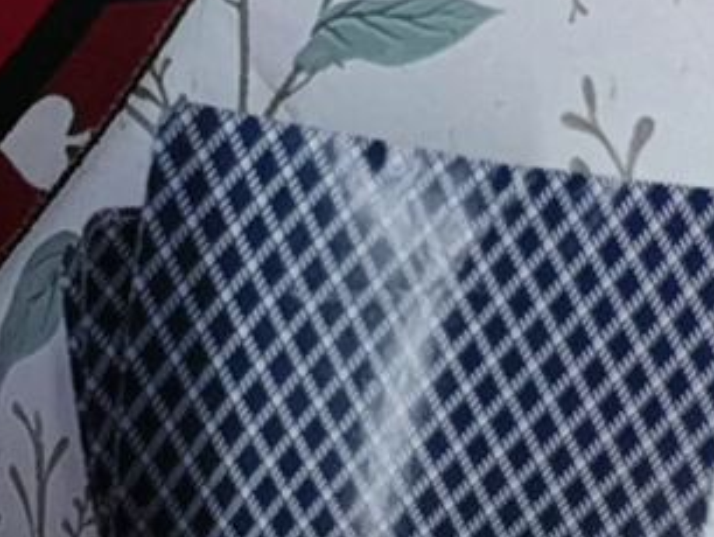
depth from camera for the blue-checked card deck at <421, 486>
(Unit: centimeters) Reply in plain English.
About 6.8cm.
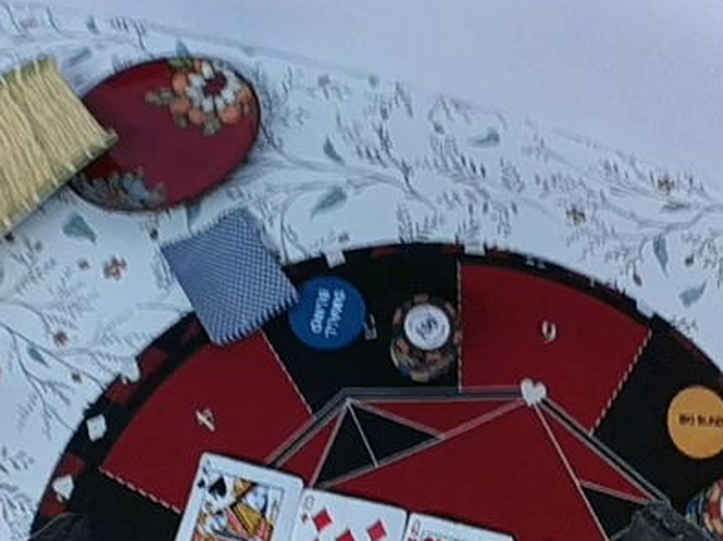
depth from camera for the point at <294, 375>
(Unit: centimeters) Reply in plain English.
About 37.0cm.
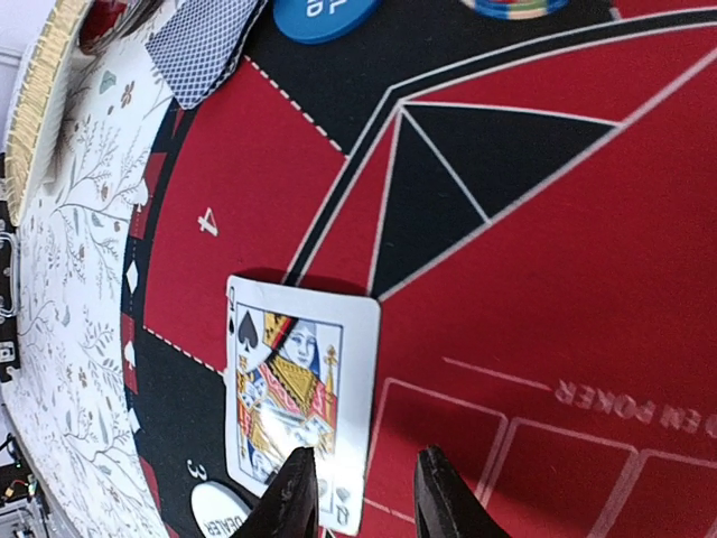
depth from camera for the point at <520, 189>
(Unit: centimeters) Reply in plain English.
About 8.6cm.
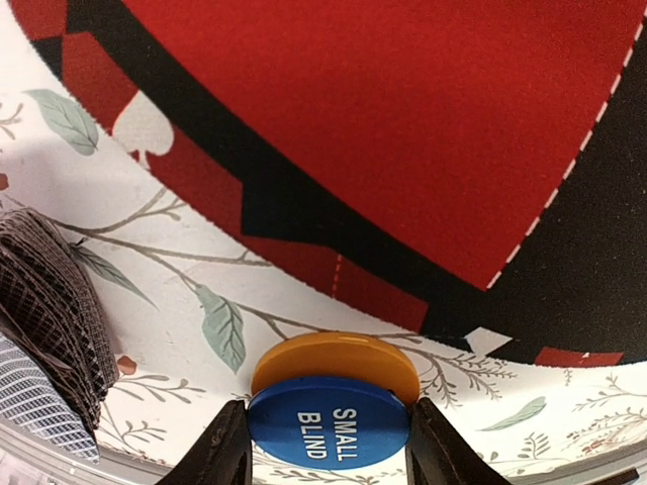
depth from camera for the felt mat at <404, 131>
(Unit: centimeters) Reply in plain English.
About 6.0cm.
